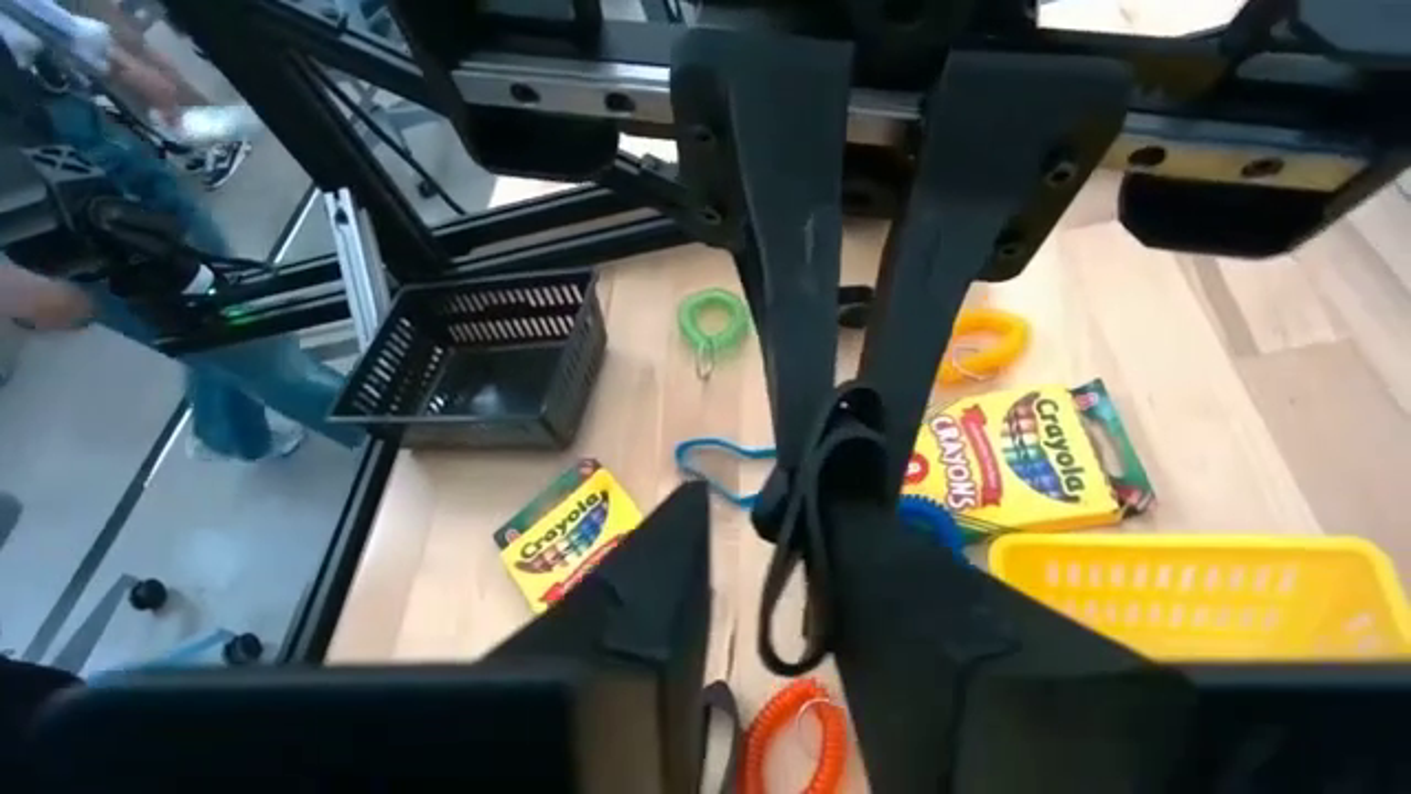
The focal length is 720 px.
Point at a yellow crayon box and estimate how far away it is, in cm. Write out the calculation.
Location: (580, 517)
Endpoints: (514, 578), (619, 483)
Apparent size = √((619 - 514)² + (578 - 483)²) = 142 px
True size ≈ 7.2 cm
Depth = focal length × true size / apparent size = 720 × 7.2 / 142 = 36.5 cm
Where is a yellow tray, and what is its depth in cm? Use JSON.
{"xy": [1198, 596], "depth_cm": 24.9}
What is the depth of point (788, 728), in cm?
29.1
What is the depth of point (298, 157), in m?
0.47
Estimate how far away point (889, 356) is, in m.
0.12
